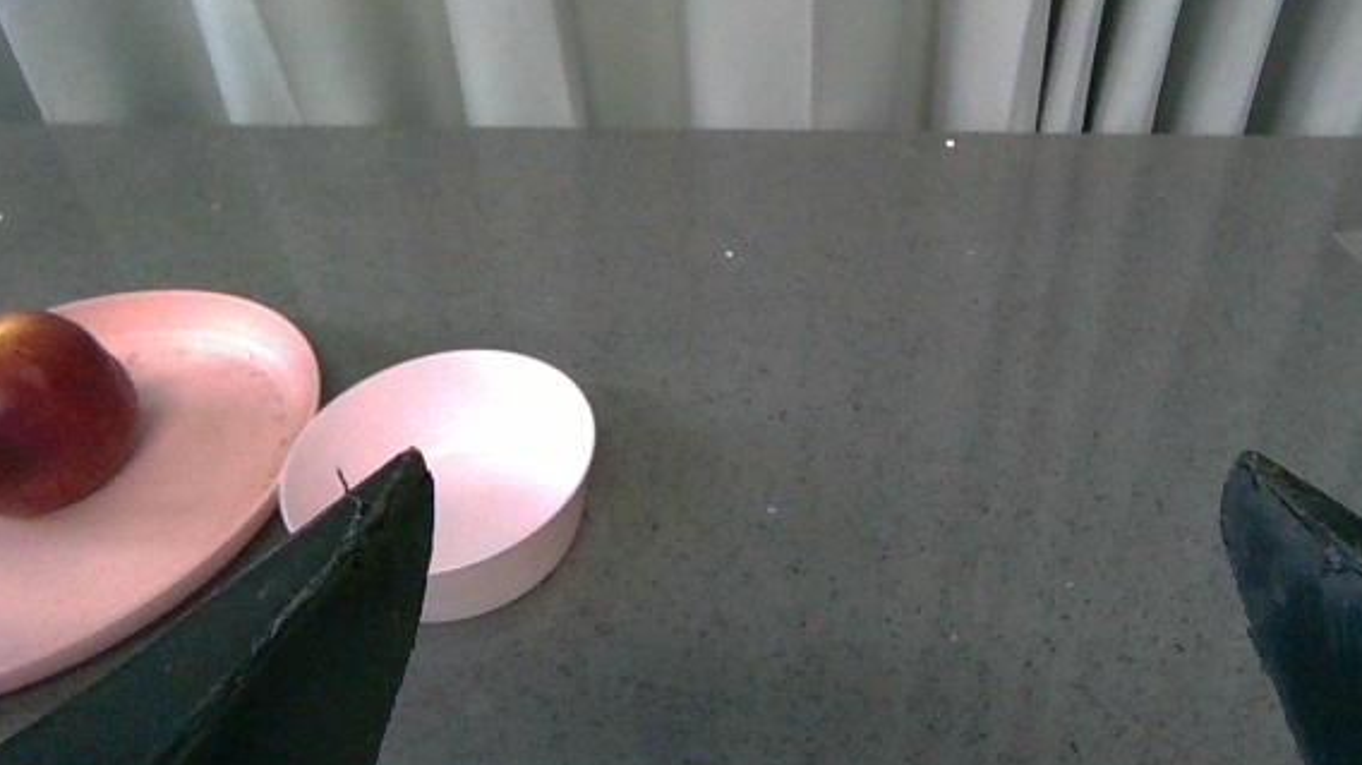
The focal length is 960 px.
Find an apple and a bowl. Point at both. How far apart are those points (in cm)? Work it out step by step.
Apple: pixel (58, 396), depth ≈ 38.6 cm
Bowl: pixel (499, 423), depth ≈ 42.5 cm
Gap in the image plane ≈ 17.2 cm
Depth gap = 42.5 - 38.6 = 3.9 cm
Total distance = √(gap in the image plane² + depth gap²) = √(17.2² + 3.9²) = 17.6 cm
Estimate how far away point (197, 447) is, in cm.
43.2
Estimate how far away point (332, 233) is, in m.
0.594
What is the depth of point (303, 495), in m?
0.372
